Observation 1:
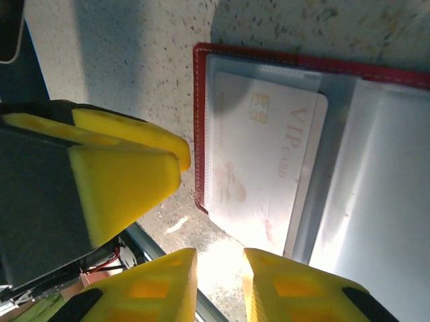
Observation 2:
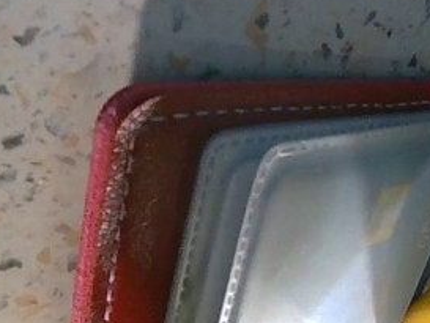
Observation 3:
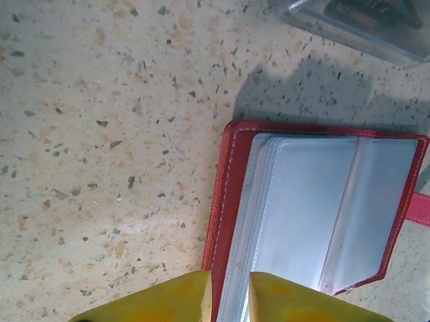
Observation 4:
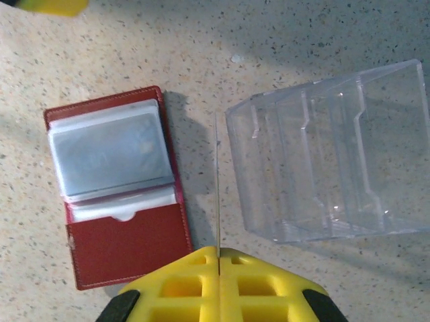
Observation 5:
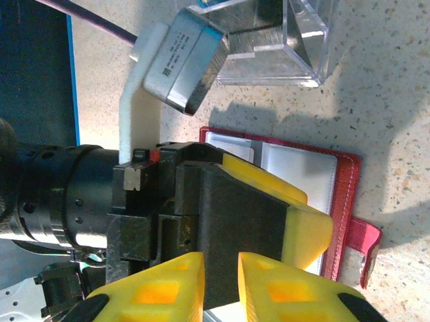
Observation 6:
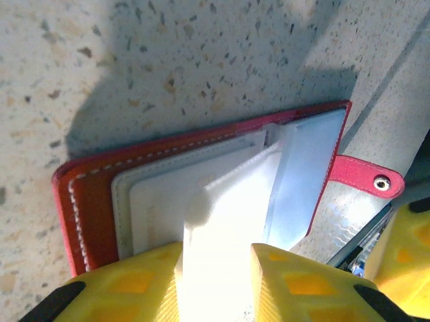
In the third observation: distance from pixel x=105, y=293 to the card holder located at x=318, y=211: 9.7 cm
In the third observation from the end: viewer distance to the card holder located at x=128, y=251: 22.3 cm
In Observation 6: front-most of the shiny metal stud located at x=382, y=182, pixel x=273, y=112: pixel x=273, y=112
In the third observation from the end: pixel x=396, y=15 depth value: 21.3 cm
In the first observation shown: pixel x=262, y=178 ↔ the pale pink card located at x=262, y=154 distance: 1.1 cm
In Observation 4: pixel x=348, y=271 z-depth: 22.1 cm
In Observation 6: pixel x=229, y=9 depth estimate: 7.6 cm
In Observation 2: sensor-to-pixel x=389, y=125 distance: 9.4 cm
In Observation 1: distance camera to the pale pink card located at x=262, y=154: 11.2 cm
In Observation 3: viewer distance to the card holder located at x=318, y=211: 15.1 cm
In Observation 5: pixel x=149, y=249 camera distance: 11.0 cm
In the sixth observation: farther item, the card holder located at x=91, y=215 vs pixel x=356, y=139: pixel x=356, y=139
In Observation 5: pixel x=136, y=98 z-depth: 12.3 cm
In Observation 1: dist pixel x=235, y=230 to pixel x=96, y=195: 8.3 cm
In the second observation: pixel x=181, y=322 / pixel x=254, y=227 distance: 1.6 cm
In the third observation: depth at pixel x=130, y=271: 11.9 cm
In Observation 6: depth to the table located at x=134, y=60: 6.3 cm
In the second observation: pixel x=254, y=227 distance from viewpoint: 8.4 cm
